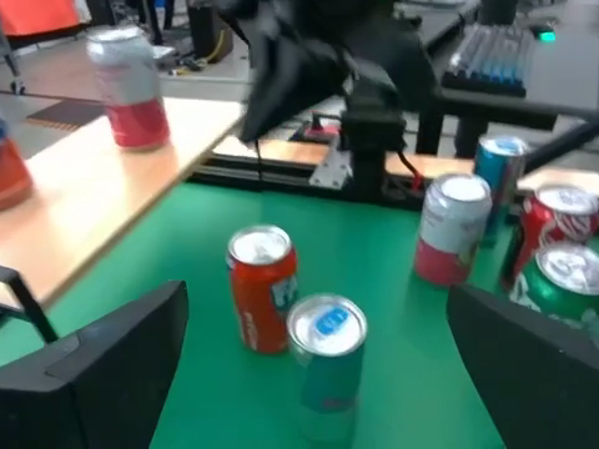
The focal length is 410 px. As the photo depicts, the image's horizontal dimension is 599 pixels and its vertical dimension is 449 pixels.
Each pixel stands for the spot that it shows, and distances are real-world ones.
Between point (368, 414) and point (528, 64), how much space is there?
88.7cm

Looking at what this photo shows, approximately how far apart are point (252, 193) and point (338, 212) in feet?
0.487

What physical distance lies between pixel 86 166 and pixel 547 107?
2.577 ft

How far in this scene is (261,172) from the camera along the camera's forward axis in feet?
2.271

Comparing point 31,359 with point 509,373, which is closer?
point 31,359

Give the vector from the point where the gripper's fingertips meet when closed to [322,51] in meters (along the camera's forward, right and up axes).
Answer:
(0.146, 0.009, 0.129)

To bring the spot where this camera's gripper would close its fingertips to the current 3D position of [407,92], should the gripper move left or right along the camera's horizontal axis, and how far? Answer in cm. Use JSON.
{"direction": "right", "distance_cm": 5.6}

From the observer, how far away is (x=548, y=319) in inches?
3.28

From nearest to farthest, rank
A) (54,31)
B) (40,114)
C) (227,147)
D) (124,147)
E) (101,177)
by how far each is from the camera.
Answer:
(101,177)
(124,147)
(227,147)
(40,114)
(54,31)

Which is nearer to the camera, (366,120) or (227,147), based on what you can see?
(366,120)

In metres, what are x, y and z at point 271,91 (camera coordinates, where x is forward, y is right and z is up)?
(0.275, -0.019, 0.090)

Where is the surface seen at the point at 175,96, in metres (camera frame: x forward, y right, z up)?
(3.599, -1.121, 1.153)

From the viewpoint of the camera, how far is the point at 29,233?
0.339m

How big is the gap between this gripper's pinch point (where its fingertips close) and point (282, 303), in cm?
26.4

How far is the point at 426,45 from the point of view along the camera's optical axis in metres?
0.876

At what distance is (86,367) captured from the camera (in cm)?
6.0

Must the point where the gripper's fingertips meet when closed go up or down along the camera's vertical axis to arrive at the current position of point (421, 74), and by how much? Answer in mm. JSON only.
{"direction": "up", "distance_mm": 104}

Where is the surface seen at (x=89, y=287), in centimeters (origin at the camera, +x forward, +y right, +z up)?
(49.7, -26.6, -8.0)

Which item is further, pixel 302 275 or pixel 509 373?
pixel 302 275

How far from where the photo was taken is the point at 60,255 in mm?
315

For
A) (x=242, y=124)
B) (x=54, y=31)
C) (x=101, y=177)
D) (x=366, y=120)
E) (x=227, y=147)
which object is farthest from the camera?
(x=54, y=31)

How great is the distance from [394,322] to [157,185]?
289 millimetres

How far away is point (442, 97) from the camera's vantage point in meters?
0.830

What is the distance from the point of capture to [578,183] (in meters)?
0.649

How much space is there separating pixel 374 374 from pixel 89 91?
4.169 meters

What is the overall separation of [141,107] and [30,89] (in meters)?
4.385

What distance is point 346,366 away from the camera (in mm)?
266
